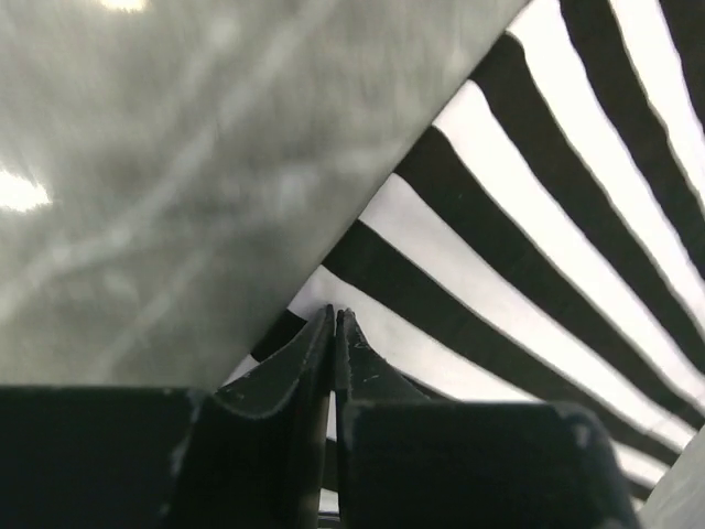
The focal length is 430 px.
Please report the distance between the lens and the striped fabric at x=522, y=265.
Around 0.184 m

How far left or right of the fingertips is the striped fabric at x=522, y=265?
0.079 m to the right

